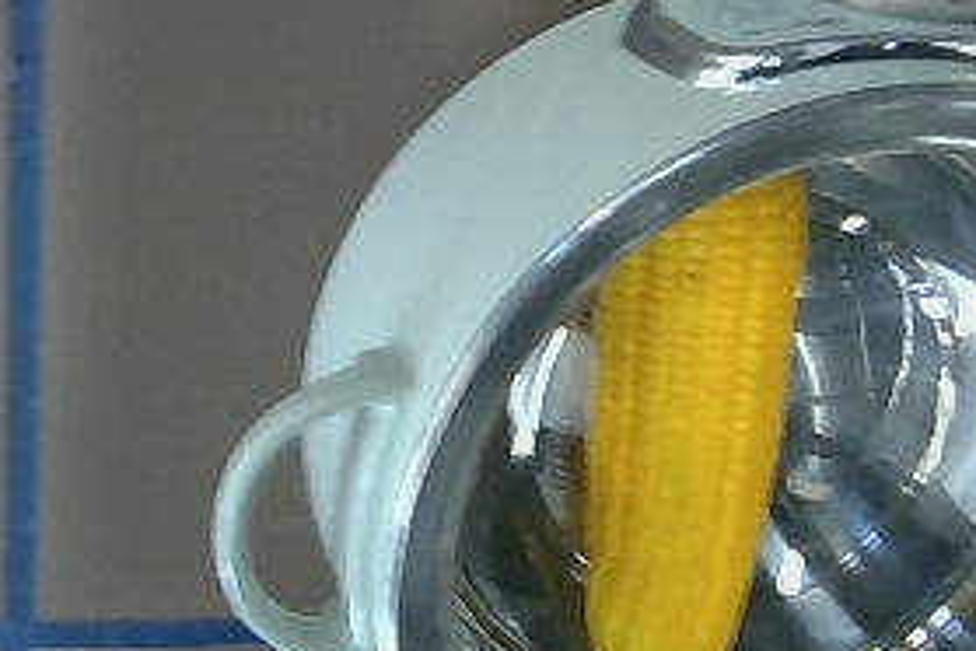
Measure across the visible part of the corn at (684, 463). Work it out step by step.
Physical span: about 4.7 cm
Edges: (589, 452), (773, 474)
Span in the image = sqrt((773 - 589)^2 + (474 - 452)^2) = 185 px
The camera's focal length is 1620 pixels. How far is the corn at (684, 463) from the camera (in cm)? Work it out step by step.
Distance = focal length * physical span / span in the image = 1620 * 4.7 / 185 = 41.2 cm
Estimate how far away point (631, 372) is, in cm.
41.2
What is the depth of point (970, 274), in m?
0.459
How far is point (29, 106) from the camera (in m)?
0.453
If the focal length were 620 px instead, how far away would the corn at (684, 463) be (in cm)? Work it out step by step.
Distance = focal length * physical span / span in the image = 620 * 4.7 / 185 = 15.8 cm
